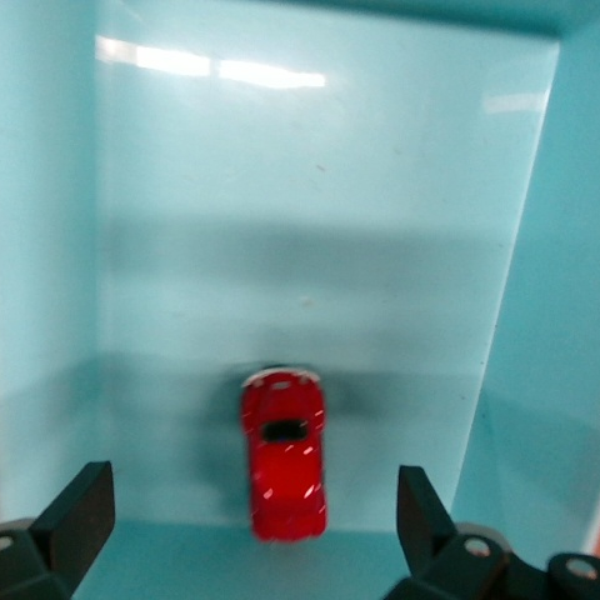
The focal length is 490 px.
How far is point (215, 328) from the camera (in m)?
0.253
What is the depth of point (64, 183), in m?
0.206
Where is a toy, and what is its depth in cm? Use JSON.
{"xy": [281, 399], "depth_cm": 24.4}
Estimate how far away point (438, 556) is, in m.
0.103
